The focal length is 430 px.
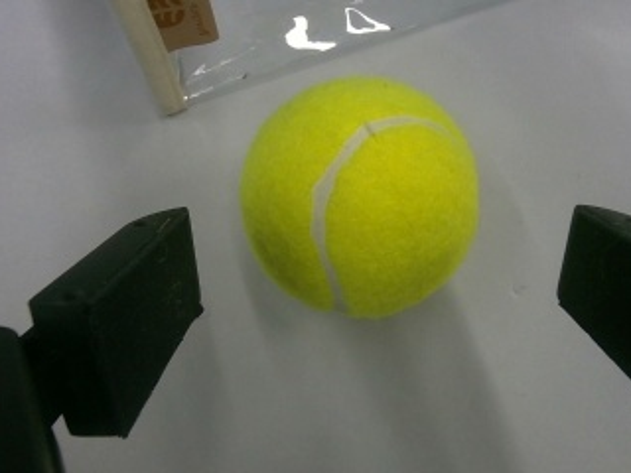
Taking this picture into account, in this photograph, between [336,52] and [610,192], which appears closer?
[610,192]

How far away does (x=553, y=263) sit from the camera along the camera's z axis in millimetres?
147

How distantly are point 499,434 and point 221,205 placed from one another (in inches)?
4.83

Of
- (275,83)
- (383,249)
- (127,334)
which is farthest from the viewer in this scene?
(275,83)

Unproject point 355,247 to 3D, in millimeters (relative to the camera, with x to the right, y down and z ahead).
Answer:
(9, 2, 93)

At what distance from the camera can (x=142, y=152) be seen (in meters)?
0.166

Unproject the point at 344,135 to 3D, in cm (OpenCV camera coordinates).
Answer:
(0.6, -2.2, 9.4)

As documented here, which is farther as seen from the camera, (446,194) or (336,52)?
(336,52)

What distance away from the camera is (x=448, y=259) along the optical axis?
0.101 meters

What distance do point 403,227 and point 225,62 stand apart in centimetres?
12.1

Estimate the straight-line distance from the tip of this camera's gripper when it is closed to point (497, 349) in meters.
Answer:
0.062

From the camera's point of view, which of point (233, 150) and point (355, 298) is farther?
point (233, 150)

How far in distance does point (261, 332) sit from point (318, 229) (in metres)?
0.065

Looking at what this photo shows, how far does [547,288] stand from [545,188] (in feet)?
0.125

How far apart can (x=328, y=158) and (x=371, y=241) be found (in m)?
0.020

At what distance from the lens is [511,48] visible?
17.0cm

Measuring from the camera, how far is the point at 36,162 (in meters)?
0.168

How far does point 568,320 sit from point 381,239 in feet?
0.305

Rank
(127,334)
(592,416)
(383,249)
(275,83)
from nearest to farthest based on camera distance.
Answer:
(127,334) → (383,249) → (592,416) → (275,83)

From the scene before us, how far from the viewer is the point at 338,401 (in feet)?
0.459

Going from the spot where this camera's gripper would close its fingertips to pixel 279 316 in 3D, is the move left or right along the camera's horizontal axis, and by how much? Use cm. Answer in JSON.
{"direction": "left", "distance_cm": 3.0}

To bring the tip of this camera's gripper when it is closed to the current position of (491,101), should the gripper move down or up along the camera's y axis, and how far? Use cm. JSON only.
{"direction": "up", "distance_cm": 6.0}

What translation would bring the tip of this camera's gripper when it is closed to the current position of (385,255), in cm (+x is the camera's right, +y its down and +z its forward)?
(-0.2, -0.2, -1.8)

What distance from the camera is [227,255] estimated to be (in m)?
0.155

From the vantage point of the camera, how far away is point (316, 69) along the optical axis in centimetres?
17.2

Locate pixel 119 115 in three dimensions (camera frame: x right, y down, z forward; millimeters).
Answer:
(-75, -47, 171)

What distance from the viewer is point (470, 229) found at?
0.347 ft
